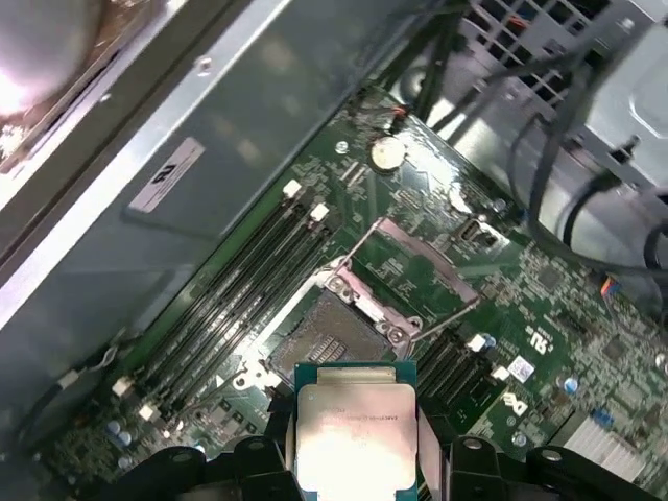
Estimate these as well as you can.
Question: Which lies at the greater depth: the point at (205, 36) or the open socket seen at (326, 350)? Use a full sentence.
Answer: Between the open socket seen at (326, 350) and the point at (205, 36), the one that lies farther from the camera is the open socket seen at (326, 350).

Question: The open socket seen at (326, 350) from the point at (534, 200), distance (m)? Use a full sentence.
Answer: The distance separating the open socket seen at (326, 350) and the point at (534, 200) is roughly 0.142 m.

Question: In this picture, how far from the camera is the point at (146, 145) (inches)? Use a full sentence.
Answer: The estimated depth of the point at (146, 145) from the camera is 4.0 in.

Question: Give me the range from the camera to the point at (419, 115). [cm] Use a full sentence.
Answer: Seen from the camera, the point at (419, 115) lies at a depth of 26.0 cm.

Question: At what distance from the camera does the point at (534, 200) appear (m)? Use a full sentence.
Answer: Looking through the camera, the point at (534, 200) is about 0.212 m away.

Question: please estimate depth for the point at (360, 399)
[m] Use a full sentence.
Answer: Measured from the camera, the point at (360, 399) is 0.144 m away.

